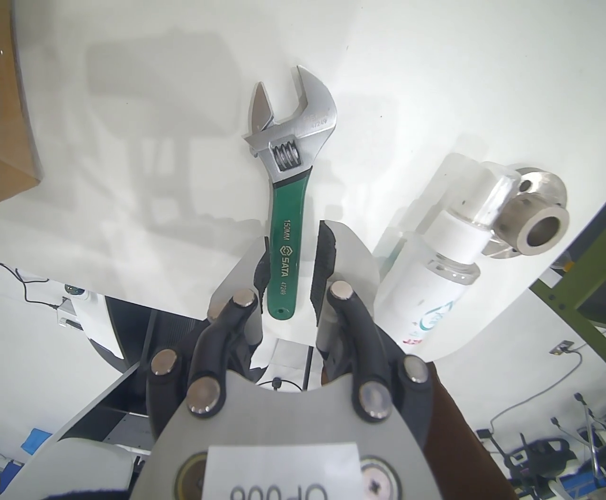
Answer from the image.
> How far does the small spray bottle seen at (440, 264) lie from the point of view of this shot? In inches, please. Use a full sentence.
The depth of the small spray bottle seen at (440, 264) is 4 inches.
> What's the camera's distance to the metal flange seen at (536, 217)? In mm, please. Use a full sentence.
Measured from the camera, the metal flange seen at (536, 217) is 103 millimetres away.
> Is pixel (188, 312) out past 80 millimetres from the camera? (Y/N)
Y
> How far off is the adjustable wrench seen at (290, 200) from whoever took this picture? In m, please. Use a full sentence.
The z-distance from the camera to the adjustable wrench seen at (290, 200) is 0.11 metres.
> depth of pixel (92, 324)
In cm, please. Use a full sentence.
The camera sees pixel (92, 324) at a depth of 60 centimetres.
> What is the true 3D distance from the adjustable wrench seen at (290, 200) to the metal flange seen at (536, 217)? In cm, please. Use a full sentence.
The actual distance between the adjustable wrench seen at (290, 200) and the metal flange seen at (536, 217) is close to 12 centimetres.
